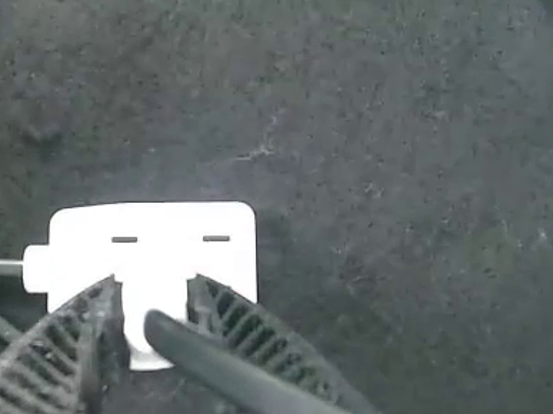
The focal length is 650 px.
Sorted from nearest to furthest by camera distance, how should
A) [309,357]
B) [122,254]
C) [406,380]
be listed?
1. [309,357]
2. [122,254]
3. [406,380]

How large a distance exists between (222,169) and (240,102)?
1.9 centimetres

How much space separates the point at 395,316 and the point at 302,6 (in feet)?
0.286

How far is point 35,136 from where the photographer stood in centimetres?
16.7

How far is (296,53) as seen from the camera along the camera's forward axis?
17.9cm

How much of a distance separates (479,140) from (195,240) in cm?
8.5

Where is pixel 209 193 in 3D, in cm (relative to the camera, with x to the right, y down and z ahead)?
(-1.8, -0.4, 17.0)

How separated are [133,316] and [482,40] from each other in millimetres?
123

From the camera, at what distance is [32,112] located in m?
0.168

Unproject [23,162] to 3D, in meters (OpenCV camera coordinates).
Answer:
(-0.067, -0.012, 0.166)

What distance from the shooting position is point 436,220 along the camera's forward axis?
17.5cm

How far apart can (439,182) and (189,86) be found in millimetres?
71

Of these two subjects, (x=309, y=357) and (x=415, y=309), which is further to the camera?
(x=415, y=309)

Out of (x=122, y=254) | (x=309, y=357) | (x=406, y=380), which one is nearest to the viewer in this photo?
(x=309, y=357)

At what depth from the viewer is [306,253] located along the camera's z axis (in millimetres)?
170

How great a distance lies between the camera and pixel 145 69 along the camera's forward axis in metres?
0.174

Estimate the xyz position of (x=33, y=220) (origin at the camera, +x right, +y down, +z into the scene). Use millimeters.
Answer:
(-63, 4, 164)

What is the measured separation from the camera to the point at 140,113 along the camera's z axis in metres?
0.172

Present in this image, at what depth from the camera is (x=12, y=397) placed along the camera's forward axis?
0.091 meters

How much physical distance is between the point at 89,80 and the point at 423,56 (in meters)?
0.091

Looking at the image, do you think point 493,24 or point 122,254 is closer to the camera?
point 122,254

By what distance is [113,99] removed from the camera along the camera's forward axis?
0.563 ft

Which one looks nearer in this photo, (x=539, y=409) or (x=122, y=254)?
(x=122, y=254)
